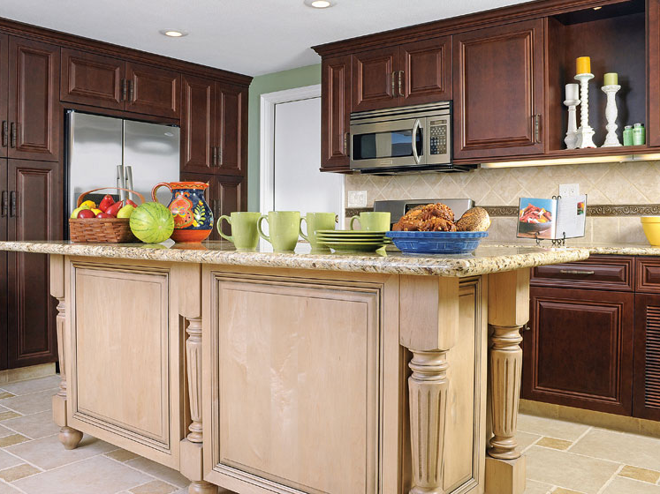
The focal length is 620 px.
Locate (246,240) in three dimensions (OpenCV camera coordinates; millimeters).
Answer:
(-279, -22, 2071)

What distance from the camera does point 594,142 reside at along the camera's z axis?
146 inches

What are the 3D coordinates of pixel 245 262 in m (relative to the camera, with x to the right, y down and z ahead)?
(-0.24, 0.04, 1.76)

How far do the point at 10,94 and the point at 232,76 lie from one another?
1.88 m

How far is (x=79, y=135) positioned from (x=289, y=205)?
1826 millimetres

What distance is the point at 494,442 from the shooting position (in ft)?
6.73

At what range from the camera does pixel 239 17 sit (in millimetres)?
3933

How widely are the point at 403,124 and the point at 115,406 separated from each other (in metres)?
2.53

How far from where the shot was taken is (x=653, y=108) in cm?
320

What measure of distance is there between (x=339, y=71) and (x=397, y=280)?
10.1ft

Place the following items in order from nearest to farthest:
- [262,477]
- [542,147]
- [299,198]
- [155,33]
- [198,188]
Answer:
[262,477], [198,188], [542,147], [155,33], [299,198]

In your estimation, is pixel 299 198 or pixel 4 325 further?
pixel 299 198

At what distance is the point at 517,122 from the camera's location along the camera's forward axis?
144 inches

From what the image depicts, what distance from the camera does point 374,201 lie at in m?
4.68

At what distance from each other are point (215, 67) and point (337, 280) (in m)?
3.92

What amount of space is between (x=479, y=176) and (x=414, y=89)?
0.73m

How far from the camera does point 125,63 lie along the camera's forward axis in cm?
463

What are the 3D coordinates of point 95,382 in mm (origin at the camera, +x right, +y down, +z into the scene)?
(-956, 554, 2561)

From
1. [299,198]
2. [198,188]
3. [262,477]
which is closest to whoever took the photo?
[262,477]

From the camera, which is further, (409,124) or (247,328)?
(409,124)

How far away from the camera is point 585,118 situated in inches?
142

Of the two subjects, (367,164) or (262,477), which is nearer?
(262,477)

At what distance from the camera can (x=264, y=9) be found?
3780 millimetres
